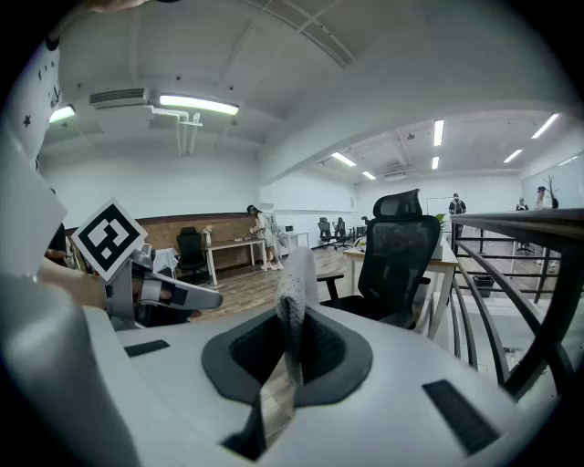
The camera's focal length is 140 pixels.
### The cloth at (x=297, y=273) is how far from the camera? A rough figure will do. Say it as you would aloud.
ten centimetres

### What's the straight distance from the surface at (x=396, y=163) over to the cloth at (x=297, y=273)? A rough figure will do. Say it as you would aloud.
seven hundred eleven centimetres

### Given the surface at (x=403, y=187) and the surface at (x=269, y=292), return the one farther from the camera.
the surface at (x=403, y=187)

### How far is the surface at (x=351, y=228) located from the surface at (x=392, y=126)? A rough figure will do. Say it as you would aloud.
four hundred seventy-four centimetres

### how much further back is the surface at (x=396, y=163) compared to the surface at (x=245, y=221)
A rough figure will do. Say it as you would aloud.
one hundred twenty-seven centimetres

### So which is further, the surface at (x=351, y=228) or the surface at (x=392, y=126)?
the surface at (x=351, y=228)

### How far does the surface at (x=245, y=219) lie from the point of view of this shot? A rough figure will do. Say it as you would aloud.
three hundred forty-three centimetres

